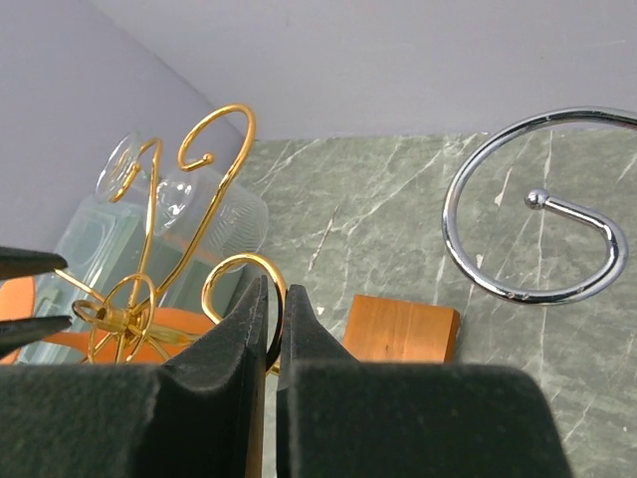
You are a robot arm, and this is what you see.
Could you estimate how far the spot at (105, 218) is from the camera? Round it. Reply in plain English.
In this image, the depth of the spot at (105, 218) is roughly 57 centimetres.
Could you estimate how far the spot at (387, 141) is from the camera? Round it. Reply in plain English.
In this image, the depth of the spot at (387, 141) is roughly 63 centimetres.
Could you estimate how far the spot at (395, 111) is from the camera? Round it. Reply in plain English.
In this image, the depth of the spot at (395, 111) is roughly 58 centimetres.
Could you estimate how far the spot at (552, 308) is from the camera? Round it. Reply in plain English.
In this image, the depth of the spot at (552, 308) is roughly 41 centimetres.
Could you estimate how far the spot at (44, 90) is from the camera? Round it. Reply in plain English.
In this image, the depth of the spot at (44, 90) is roughly 60 centimetres.
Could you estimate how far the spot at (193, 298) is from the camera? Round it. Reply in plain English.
In this image, the depth of the spot at (193, 298) is roughly 60 centimetres.
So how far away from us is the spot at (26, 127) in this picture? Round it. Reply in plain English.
From the look of it, the spot at (26, 127) is 60 centimetres from the camera.
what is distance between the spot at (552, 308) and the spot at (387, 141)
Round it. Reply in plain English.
The straight-line distance between the spot at (552, 308) and the spot at (387, 141) is 32 centimetres.
